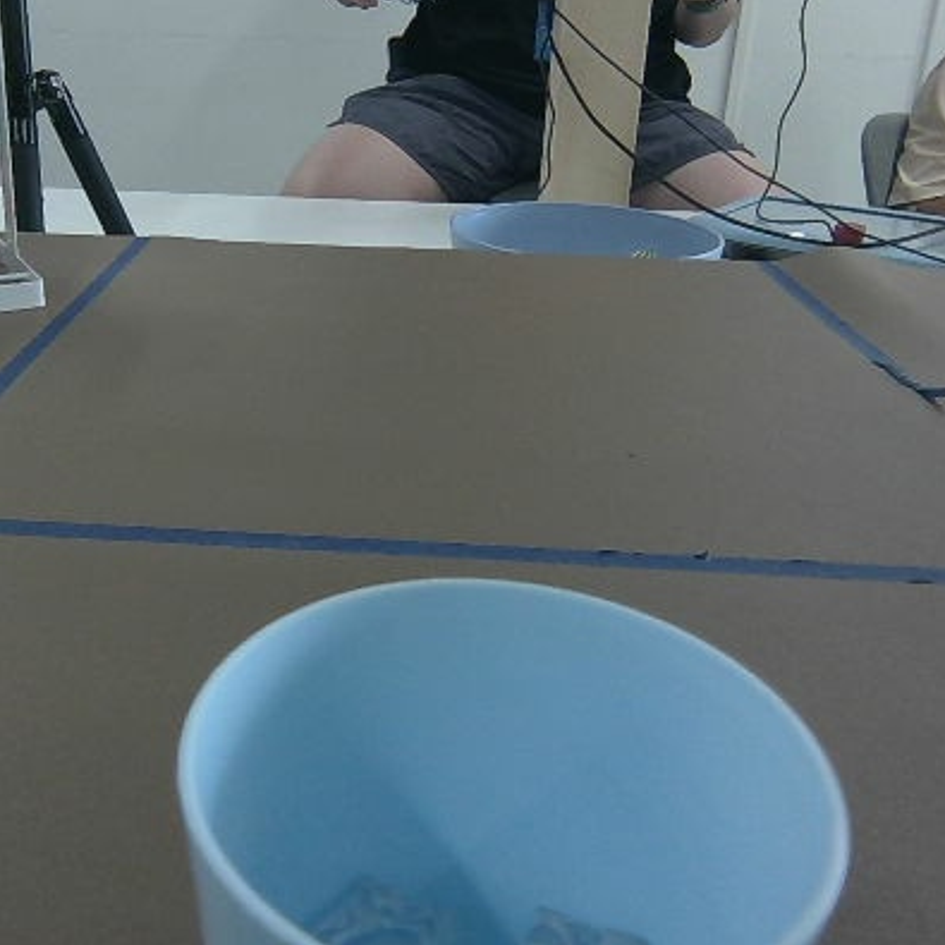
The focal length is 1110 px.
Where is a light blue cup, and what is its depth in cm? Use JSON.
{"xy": [503, 752], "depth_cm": 16.5}
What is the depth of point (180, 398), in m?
0.466
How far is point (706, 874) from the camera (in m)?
0.152
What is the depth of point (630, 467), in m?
0.413
